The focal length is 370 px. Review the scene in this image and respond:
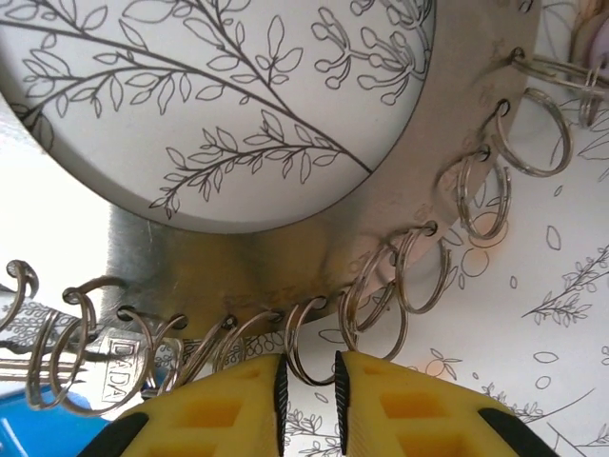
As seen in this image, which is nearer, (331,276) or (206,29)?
(206,29)

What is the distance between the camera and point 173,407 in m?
0.07

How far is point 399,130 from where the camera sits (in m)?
0.09

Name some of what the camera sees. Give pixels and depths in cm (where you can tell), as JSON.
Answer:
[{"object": "tabletop", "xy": [495, 324], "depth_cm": 11.7}, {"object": "keyring", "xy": [289, 343]}]

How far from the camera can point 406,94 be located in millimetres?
87

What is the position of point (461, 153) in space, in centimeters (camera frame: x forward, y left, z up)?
(9.4, -3.9, 1.9)

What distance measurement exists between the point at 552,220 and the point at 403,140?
5.6 cm

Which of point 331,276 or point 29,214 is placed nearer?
point 29,214

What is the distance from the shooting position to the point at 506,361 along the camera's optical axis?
0.406 ft

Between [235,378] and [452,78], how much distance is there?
83 mm

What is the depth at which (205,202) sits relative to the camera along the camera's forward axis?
83mm

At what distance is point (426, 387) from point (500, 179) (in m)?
0.06

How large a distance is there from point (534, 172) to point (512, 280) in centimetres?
3.3

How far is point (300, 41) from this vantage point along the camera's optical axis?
78 millimetres

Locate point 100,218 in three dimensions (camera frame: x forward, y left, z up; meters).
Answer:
(0.079, 0.044, 0.002)

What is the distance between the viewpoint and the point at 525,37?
89mm

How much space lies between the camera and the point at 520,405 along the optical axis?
0.13 metres
